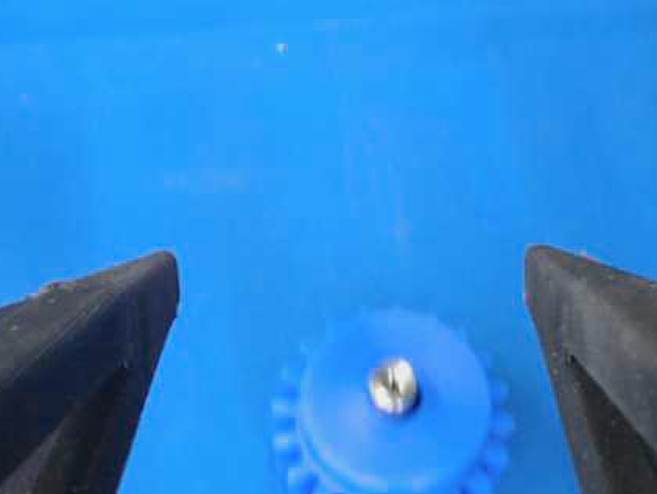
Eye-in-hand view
How far would I have to move to get from the bright blue plastic toothed gear at (393, 430) to pixel (483, 419) in a straight line? A rough figure will do. Approximately 1 inch.
What depth would a depth sensor at the camera report for the tiny shiny silver metal pin? A rough figure will do. The tiny shiny silver metal pin sits about 10 inches away.
Depth reading at pixel (252, 66)? A rough figure will do. Maybe 14 inches.
